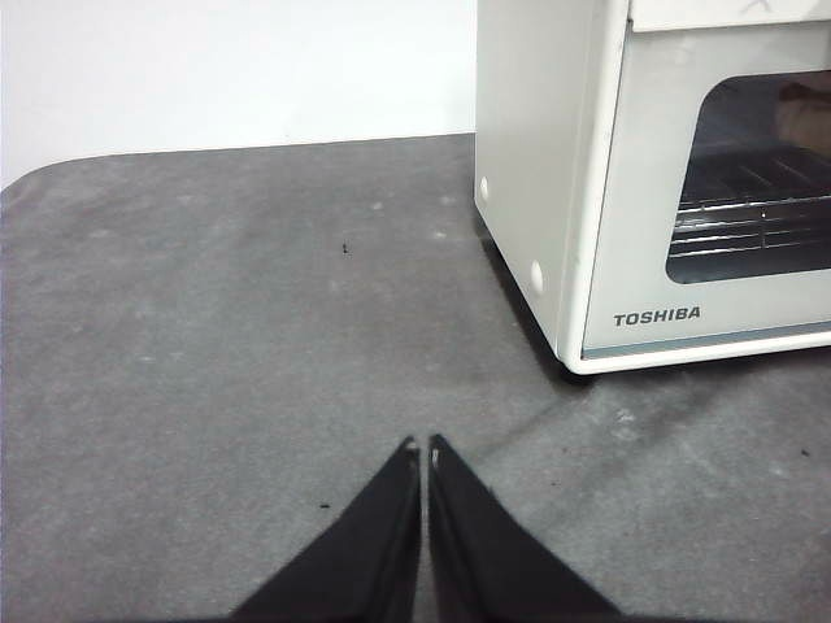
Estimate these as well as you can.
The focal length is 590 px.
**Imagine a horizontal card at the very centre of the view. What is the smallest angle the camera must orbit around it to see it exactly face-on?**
57°.

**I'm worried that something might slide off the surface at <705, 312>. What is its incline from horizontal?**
89°.

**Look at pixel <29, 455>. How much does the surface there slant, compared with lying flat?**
0°.

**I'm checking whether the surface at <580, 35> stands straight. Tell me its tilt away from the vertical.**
1°.

